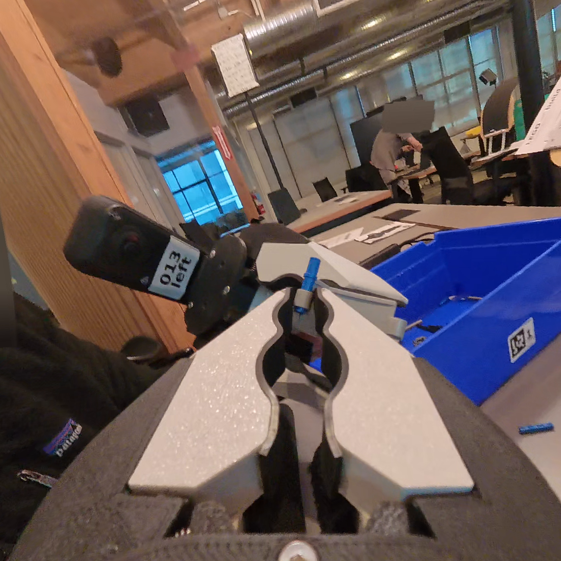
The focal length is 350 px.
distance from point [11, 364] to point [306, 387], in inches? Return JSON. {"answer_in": 10.5}
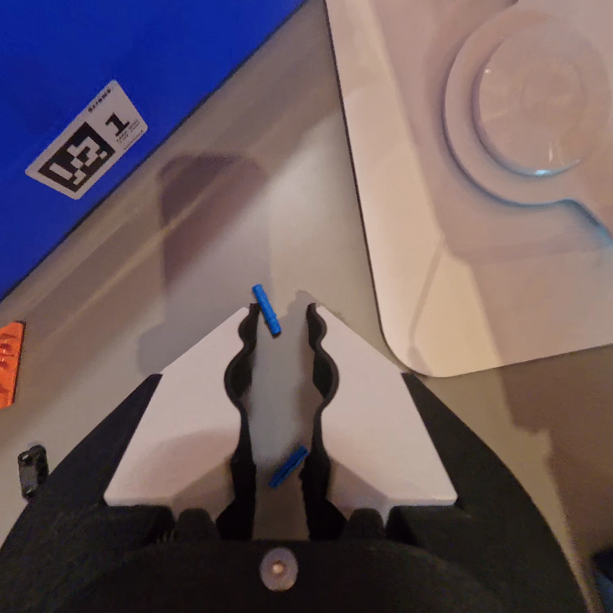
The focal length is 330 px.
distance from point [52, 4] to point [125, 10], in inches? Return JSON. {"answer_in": 0.8}
